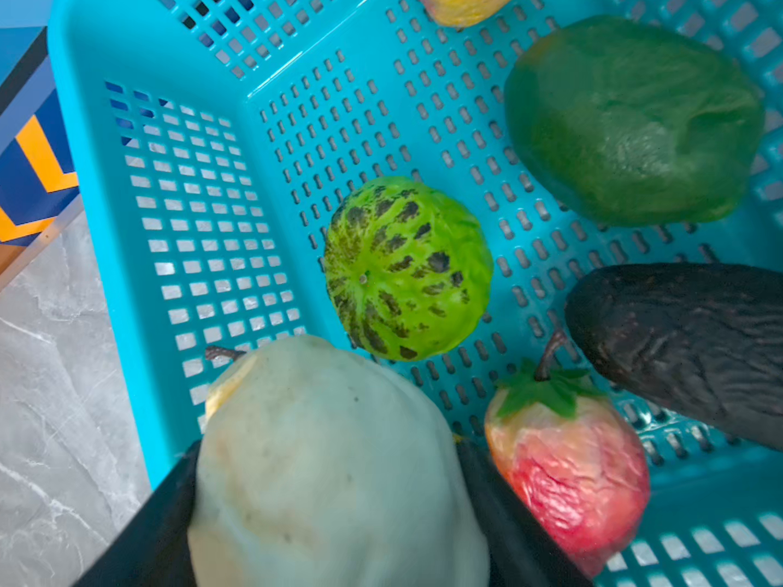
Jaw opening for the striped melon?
Approximately 6.6 cm.
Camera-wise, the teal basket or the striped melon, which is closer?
The striped melon is in front.
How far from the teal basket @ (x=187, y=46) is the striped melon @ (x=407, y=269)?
Somewhere around 18.2 cm.
